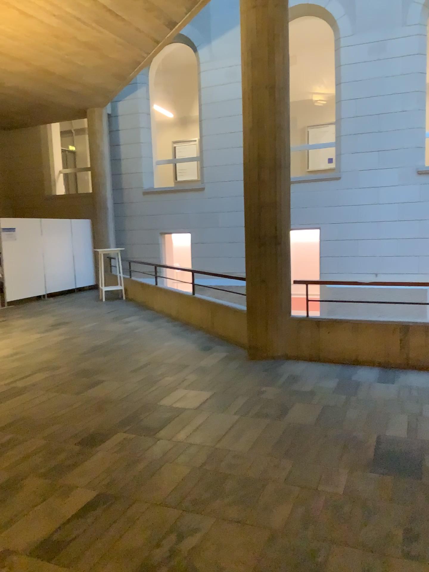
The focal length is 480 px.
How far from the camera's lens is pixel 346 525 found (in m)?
2.46

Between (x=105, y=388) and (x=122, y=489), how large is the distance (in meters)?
1.90

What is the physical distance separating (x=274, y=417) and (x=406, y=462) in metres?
1.09

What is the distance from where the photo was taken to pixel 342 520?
249cm

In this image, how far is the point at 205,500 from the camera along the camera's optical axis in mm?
2711

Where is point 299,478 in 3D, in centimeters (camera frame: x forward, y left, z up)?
(292, -53, -122)

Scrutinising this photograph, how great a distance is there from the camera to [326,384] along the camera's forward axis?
4.64 m

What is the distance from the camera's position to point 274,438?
11.4ft

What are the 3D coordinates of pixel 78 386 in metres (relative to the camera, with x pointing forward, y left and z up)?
(4.74, 1.35, -1.06)

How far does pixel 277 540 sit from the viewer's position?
7.73 feet

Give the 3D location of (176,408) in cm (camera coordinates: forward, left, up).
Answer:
(411, 32, -112)

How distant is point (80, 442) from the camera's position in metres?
3.51

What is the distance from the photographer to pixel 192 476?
2.98m

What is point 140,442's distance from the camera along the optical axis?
3479mm
